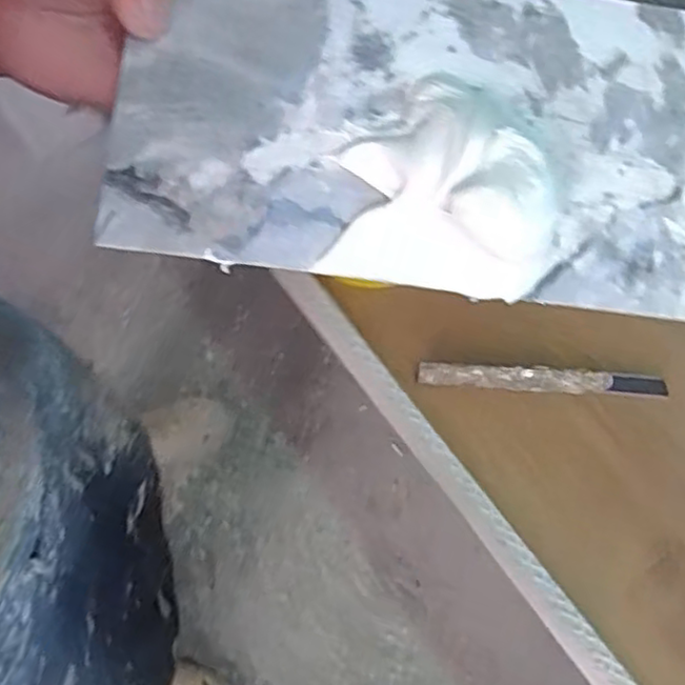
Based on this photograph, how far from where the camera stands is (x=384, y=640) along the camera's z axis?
1.331 meters

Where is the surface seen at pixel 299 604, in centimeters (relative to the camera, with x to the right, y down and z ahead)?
(-7.2, 45.9, 134.9)

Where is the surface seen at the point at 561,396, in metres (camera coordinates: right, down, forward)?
(0.163, 0.039, 0.526)

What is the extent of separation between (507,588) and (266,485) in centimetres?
47.5

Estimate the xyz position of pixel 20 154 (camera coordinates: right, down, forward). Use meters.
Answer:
(-0.689, -0.410, 1.548)

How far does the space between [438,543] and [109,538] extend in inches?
27.26

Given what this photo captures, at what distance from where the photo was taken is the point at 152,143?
31.3 centimetres

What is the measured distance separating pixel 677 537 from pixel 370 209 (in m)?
0.350

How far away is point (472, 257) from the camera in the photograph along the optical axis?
0.309 metres

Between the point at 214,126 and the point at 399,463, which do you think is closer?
the point at 214,126

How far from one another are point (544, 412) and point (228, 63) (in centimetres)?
34.1

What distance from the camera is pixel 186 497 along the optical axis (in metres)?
1.397

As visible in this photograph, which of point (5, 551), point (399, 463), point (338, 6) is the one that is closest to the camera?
point (338, 6)

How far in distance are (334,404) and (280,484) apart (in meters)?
0.178

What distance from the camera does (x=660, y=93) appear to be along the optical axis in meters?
0.321

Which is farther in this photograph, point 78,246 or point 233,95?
point 78,246

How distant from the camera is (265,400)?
4.779 feet

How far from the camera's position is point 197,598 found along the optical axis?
1344 mm

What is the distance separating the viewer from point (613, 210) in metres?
0.324

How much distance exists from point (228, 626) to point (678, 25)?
1246 millimetres

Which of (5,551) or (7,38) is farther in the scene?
(5,551)

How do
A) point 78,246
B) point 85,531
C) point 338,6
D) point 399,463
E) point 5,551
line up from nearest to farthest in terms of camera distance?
1. point 338,6
2. point 5,551
3. point 85,531
4. point 399,463
5. point 78,246

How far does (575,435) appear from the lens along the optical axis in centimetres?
52.3
